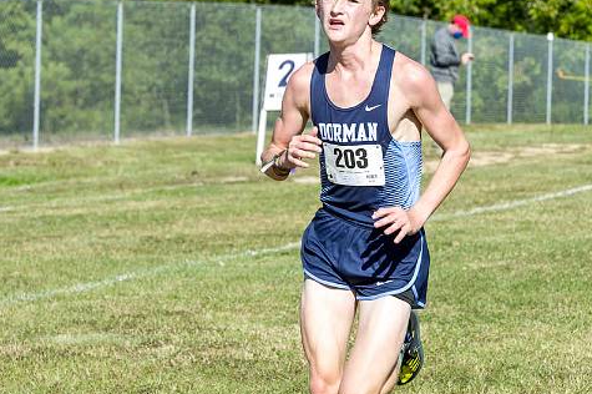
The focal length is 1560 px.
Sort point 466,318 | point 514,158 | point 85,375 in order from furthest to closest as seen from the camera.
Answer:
point 514,158, point 466,318, point 85,375

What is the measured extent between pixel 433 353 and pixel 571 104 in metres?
36.0

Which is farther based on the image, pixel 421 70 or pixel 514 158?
pixel 514 158

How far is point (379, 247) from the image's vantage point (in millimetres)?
5591

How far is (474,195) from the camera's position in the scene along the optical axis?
55.8ft

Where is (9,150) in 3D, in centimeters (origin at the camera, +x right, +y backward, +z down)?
(-446, -2439, -73)

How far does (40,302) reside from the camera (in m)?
9.81

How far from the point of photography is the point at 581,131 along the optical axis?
35.6 metres

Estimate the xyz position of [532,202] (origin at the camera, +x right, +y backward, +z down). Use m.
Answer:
(2.45, -16.10, 0.06)

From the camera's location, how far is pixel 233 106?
1175 inches

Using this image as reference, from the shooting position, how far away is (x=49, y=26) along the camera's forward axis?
25.1 metres

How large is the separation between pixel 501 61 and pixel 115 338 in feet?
105

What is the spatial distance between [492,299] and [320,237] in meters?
4.30

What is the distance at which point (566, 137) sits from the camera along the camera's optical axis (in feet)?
100

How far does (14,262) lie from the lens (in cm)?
1181

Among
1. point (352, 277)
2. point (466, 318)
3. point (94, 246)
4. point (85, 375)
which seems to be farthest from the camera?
point (94, 246)

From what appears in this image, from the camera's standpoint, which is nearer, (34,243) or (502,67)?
(34,243)

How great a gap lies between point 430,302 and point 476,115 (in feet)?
96.9

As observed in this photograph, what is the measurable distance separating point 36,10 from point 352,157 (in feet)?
65.0

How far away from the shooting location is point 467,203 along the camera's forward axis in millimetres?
16038

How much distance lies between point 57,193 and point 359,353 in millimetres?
13062

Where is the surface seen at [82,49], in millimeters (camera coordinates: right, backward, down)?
(-3535, -25911, -2450)

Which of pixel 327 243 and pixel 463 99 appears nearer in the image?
pixel 327 243
